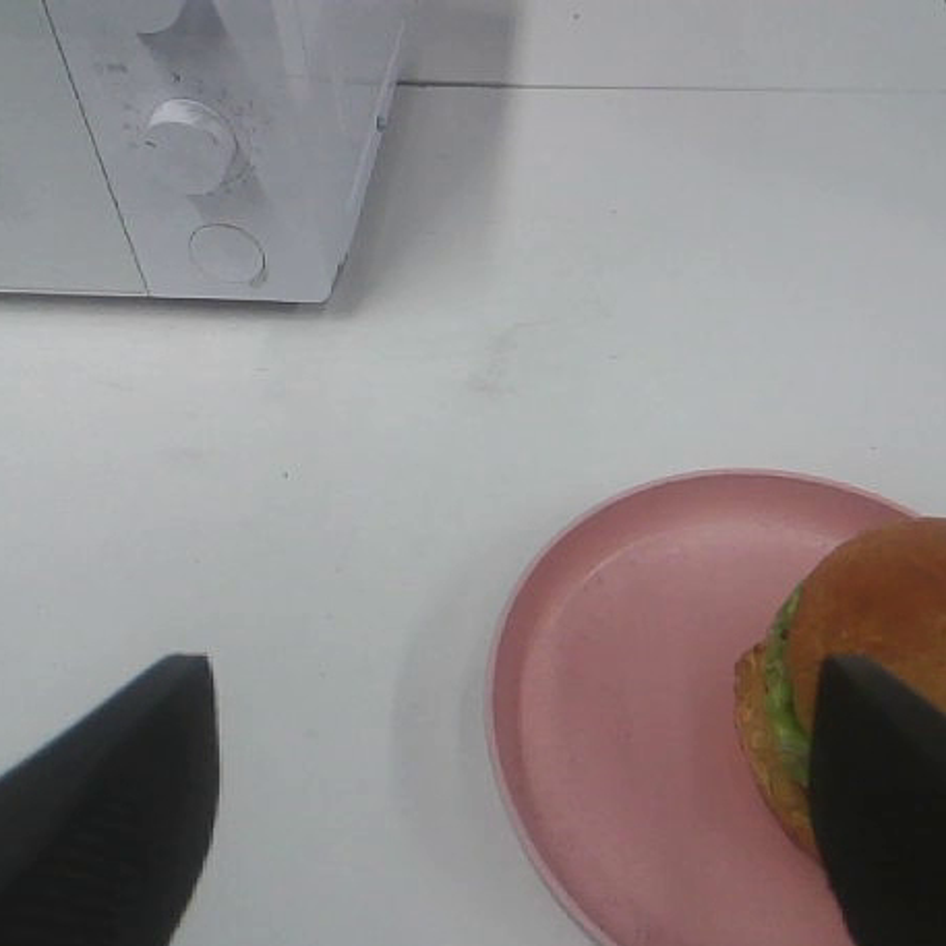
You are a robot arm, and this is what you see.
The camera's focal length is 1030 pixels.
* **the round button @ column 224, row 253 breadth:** 3.6 centimeters
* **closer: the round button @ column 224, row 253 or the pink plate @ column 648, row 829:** the pink plate
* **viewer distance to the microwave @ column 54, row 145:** 46.6 centimeters
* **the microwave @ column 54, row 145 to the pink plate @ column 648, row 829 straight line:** 38.3 centimeters
